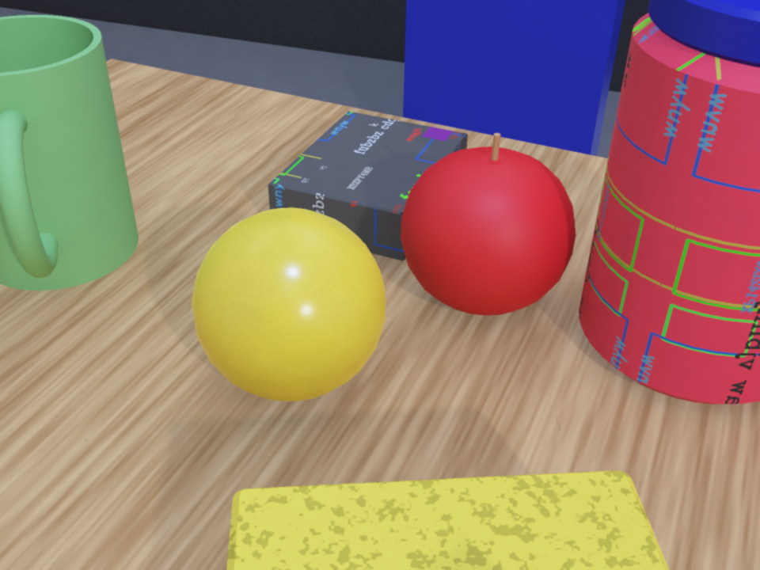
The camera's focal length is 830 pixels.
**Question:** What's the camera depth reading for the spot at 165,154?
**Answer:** approx. 45.2cm

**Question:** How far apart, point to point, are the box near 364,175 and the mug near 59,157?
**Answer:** approx. 13.3cm

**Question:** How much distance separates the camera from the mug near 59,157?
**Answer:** approx. 32.1cm

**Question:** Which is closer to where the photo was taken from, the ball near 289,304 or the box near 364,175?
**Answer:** the ball

